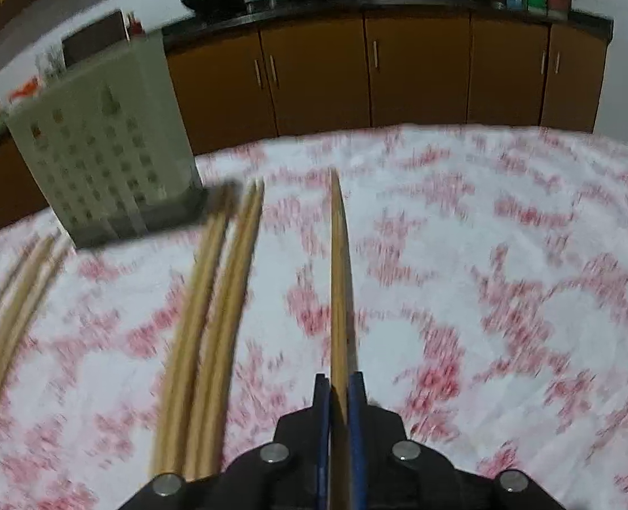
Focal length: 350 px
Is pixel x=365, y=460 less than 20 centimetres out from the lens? Yes
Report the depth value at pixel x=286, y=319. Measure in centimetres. 17.3 centimetres
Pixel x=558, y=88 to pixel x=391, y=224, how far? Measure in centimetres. 158.1 centimetres
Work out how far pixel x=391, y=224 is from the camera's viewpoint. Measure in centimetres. 22.1 centimetres
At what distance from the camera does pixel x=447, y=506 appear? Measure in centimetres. 5.3 centimetres
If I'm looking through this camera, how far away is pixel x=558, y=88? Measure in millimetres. 1151 millimetres
